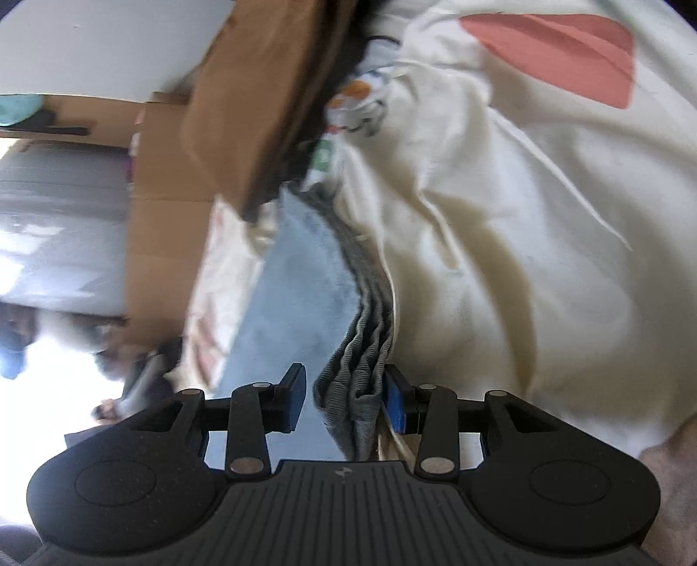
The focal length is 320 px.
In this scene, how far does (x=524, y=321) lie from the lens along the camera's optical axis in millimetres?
115

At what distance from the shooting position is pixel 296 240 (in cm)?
22.9

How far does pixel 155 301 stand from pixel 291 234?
2.810 ft

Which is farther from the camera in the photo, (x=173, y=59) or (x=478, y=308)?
(x=173, y=59)

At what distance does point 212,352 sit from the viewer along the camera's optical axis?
565 mm

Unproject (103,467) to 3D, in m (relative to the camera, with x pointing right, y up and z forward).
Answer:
(-0.049, -0.034, 0.046)

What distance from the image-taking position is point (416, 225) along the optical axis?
16.5 centimetres

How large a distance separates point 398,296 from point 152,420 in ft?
0.419

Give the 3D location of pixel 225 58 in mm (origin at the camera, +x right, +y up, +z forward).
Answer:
(-135, 271, 277)

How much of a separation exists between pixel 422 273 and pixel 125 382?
1.222 meters

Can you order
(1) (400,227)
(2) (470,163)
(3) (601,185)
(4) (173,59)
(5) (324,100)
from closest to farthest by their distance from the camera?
1. (3) (601,185)
2. (2) (470,163)
3. (1) (400,227)
4. (5) (324,100)
5. (4) (173,59)

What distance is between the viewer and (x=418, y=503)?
0.048 meters

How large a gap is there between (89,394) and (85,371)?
0.346 ft

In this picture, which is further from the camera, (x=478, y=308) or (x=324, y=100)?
(x=324, y=100)

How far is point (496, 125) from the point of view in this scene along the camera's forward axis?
11.6cm

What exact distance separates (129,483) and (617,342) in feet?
0.437

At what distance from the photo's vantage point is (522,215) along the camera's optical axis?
0.114m

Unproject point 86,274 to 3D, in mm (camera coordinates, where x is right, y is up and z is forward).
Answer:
(-767, 73, 746)

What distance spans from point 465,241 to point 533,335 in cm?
5.3

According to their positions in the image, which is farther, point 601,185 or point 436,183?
point 436,183

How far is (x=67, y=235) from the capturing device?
63.4 centimetres

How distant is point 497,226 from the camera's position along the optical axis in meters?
0.132

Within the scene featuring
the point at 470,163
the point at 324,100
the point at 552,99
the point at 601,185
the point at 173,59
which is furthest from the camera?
the point at 173,59
